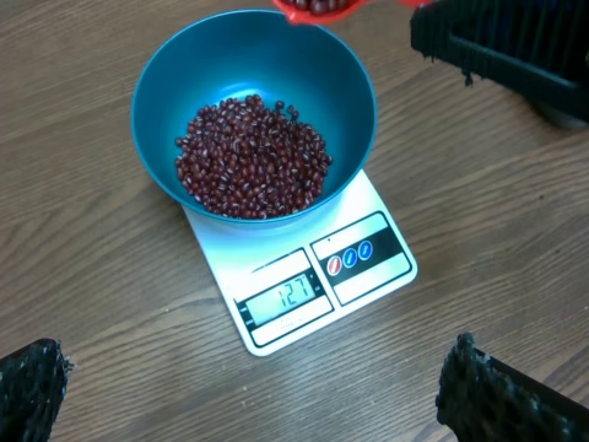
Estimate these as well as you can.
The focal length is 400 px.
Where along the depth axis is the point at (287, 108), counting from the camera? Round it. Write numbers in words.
thirty-four centimetres
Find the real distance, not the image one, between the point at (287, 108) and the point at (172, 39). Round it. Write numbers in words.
eleven centimetres
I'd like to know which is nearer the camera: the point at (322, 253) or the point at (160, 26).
the point at (322, 253)
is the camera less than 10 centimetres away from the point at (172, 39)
no
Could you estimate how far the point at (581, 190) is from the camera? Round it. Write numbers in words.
thirty-nine centimetres
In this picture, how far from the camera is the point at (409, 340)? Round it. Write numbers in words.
thirty-three centimetres
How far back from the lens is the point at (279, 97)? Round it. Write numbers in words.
thirty-five centimetres
